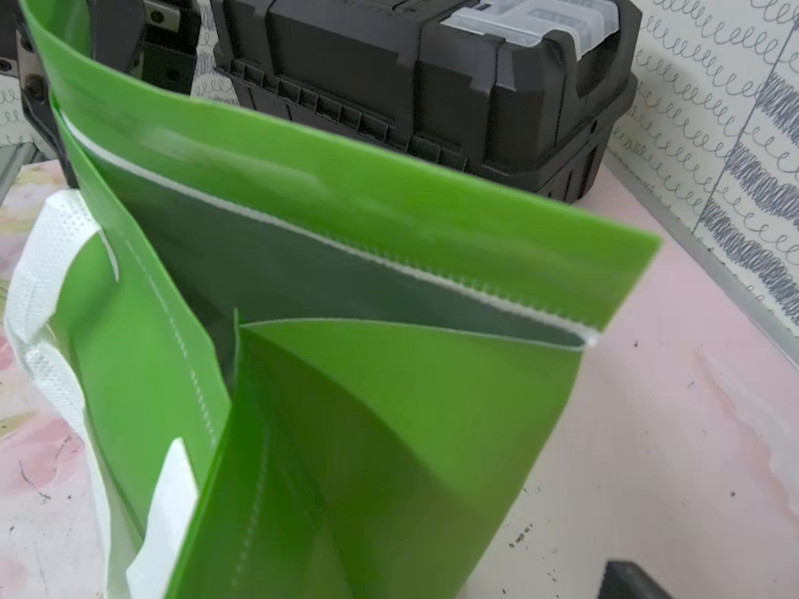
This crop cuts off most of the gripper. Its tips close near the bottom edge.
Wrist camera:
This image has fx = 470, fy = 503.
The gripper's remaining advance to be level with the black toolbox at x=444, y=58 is 0.324 m.
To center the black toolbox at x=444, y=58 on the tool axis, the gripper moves 0.023 m right and 0.098 m up.
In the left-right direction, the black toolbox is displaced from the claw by 0.023 m right.
